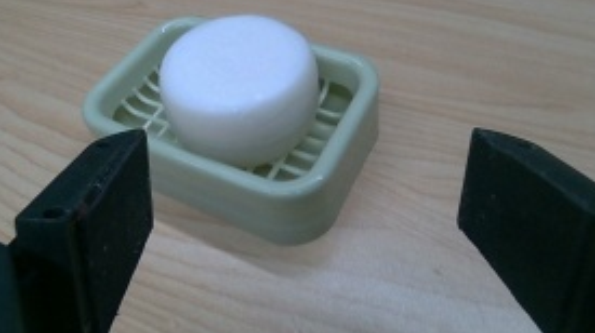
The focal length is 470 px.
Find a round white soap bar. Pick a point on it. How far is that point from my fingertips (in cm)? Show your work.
Where the fingertips would meet: pixel (304, 169), depth ≈ 11.2 cm
Round white soap bar: pixel (239, 68), depth ≈ 18.3 cm
Ahead = object depth − fingertip depth = 18.3 − 11.2 = 7.1 cm
Right of the fingertips ≈ -2.0 cm
Down from the fingertips ≈ -3.5 cm
Distance = √(ahead² + right² + down²) = √(7.1² + (-2.0)² + (-3.5)²) = 8.2 cm
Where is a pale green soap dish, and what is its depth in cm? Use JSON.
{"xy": [280, 200], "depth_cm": 17.0}
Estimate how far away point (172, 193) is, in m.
0.208
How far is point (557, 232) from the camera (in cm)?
7.2
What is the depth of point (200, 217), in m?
0.204
